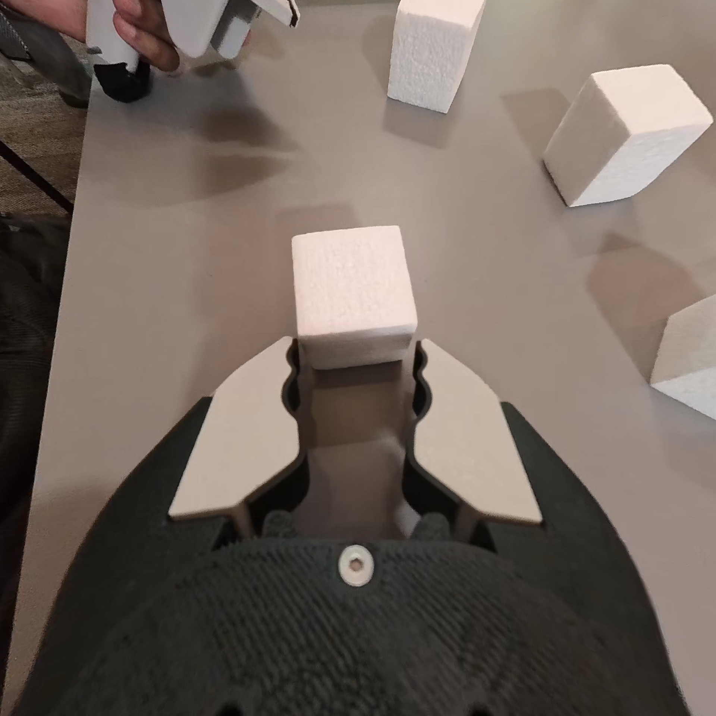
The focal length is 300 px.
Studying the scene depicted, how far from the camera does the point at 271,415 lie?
86 millimetres

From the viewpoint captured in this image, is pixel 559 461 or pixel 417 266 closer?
pixel 559 461

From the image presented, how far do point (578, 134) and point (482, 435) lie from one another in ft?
0.700

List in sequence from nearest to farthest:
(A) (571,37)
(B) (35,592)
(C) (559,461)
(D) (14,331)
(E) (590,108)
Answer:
(C) (559,461) < (B) (35,592) < (E) (590,108) < (D) (14,331) < (A) (571,37)

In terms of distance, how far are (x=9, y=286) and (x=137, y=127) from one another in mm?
147

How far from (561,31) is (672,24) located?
10.3cm

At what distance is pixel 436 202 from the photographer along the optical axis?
0.202 metres

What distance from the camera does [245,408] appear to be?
88 millimetres

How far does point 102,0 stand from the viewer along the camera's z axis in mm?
187

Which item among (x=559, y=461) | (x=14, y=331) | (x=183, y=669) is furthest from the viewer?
(x=14, y=331)

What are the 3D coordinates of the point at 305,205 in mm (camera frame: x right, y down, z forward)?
(-35, -102, 200)

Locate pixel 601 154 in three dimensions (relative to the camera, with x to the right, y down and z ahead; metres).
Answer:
(0.140, -0.117, 0.172)

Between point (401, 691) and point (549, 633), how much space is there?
0.023 meters

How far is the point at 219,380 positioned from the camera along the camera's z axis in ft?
0.530

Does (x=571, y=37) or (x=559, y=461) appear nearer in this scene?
(x=559, y=461)

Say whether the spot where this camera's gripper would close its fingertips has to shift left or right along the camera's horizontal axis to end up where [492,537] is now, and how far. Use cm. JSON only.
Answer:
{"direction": "right", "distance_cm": 2.7}

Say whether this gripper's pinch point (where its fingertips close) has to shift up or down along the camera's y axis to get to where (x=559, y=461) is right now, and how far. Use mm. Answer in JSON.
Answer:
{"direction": "down", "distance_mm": 33}

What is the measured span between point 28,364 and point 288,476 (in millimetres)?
238

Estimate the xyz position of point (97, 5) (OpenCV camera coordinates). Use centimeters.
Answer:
(-16.3, -22.1, 18.8)

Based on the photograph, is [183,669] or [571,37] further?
[571,37]

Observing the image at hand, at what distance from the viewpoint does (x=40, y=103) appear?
1255 millimetres

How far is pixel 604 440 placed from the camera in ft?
0.505

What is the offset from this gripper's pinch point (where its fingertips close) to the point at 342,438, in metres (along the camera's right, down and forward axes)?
(-0.008, 0.048, 0.007)

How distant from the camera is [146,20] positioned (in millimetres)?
187

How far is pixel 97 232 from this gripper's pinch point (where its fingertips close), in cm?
18.6

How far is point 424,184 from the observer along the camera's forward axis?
0.679ft

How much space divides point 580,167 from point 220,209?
230mm
